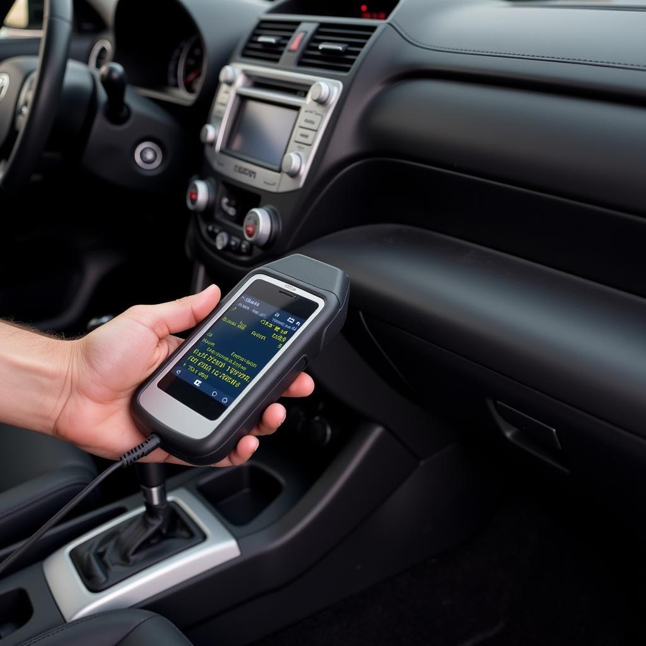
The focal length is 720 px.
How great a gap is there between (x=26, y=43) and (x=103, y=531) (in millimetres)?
1358

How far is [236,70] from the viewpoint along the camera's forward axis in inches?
48.0

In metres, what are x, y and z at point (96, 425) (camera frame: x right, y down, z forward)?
(-0.26, 0.12, 0.84)

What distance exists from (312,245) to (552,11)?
44cm

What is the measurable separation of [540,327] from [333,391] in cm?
43

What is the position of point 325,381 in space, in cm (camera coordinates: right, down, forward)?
(0, 9, 110)

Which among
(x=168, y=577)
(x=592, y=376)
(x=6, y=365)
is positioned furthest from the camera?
(x=168, y=577)

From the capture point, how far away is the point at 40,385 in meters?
0.83

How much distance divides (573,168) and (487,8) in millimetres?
343

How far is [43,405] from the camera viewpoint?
0.83 metres

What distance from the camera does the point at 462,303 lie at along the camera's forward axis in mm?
828

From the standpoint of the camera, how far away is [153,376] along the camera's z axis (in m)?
0.82

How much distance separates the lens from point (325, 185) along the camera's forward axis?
41.0 inches

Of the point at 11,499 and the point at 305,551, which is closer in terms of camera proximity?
the point at 11,499

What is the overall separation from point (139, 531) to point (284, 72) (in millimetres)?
718

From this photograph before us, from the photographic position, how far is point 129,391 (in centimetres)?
85

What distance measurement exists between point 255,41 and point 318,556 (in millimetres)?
873

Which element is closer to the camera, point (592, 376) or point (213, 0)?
point (592, 376)

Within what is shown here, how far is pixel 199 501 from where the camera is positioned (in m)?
1.12

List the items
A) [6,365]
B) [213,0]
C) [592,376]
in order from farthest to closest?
[213,0], [6,365], [592,376]

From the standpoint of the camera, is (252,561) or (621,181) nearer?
(621,181)

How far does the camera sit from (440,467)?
1259mm

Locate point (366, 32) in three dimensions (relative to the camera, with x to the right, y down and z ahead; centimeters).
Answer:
(6, -42, 103)
